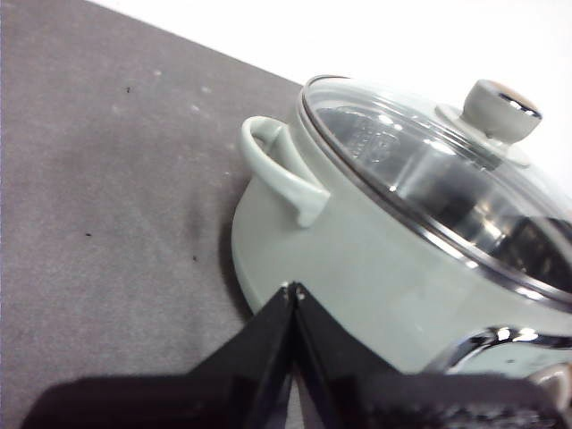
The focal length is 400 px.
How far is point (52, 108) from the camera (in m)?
0.373
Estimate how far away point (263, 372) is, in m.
0.080
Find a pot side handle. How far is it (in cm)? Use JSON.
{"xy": [308, 197], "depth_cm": 20.5}
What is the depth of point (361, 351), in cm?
8.7
